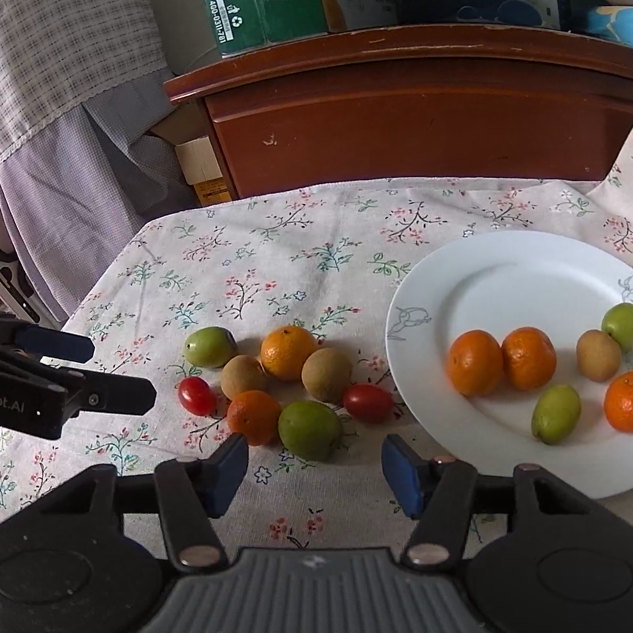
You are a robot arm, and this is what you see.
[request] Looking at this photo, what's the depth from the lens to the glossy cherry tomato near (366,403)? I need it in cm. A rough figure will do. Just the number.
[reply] 20
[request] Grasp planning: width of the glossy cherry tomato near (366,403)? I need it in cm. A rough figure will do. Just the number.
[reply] 3
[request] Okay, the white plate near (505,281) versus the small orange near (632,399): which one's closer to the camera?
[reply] small orange
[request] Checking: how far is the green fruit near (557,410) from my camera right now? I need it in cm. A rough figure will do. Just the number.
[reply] 16
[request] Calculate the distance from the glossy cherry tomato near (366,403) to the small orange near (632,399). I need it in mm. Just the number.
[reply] 140
